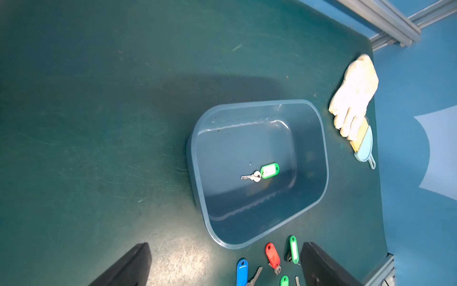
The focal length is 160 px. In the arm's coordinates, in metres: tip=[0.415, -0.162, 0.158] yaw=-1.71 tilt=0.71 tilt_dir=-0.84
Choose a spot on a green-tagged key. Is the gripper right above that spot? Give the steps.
Green-tagged key: pixel (270, 170)
Going straight down, the gripper lands at: (175, 194)
Gap right in the image: about 0.170 m
Gap up in the image: about 0.027 m
Image right, in the arm's axes = (cos(yaw), sin(yaw)) = (cos(-1.71), sin(-1.71)) = (-0.139, -0.990)
Image up, in the arm's axes = (-sin(yaw), cos(yaw)) = (0.990, -0.139)
Move = gap right * image right + gap up * image up = 0.170 * (-0.139, -0.990) + 0.027 * (0.990, -0.139) = (0.003, -0.172) m
New position = tip + move = (0.415, -0.162) + (0.003, -0.172) = (0.418, -0.334) m
Length of the move = sqrt(0.003^2 + (-0.172)^2) = 0.172 m
Lined up (within 0.02 m)? 0.172 >= 0.02, so no
